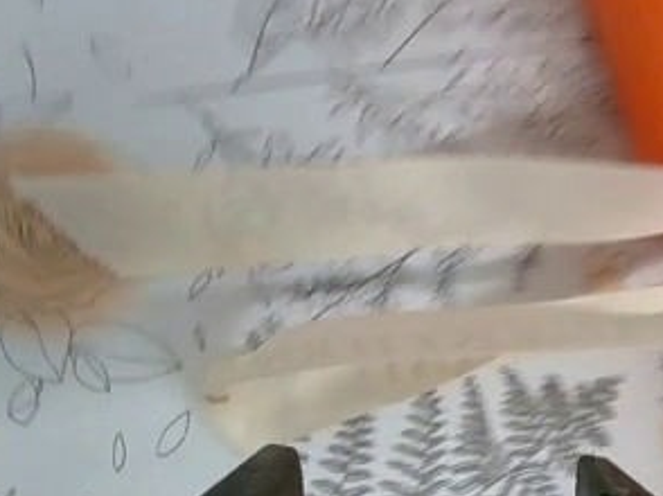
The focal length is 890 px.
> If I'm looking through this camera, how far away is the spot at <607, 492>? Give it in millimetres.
116 mm
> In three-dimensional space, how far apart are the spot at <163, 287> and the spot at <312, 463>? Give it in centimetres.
5.9 cm
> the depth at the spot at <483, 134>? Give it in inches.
9.8 in
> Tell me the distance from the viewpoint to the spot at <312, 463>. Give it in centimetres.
22.8 cm
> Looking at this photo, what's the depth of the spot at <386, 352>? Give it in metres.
0.232 m
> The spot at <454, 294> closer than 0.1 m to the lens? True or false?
false
